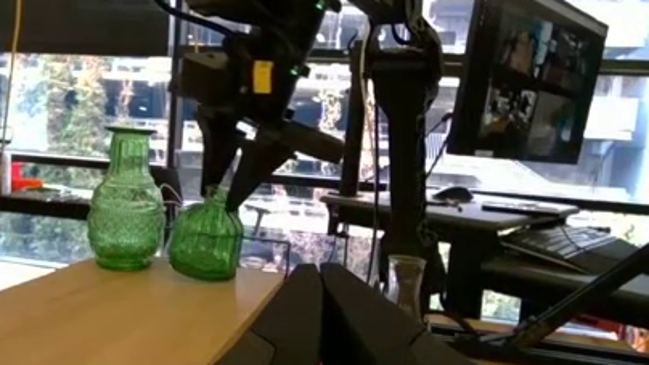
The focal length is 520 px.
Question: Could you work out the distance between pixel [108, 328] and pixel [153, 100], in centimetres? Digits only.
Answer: 311

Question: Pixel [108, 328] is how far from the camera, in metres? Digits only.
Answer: 0.33

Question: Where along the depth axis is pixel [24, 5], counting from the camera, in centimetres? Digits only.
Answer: 323

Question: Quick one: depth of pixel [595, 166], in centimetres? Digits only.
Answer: 312

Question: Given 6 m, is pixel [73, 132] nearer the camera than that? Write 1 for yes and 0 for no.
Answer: 1

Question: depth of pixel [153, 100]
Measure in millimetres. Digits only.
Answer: 3228

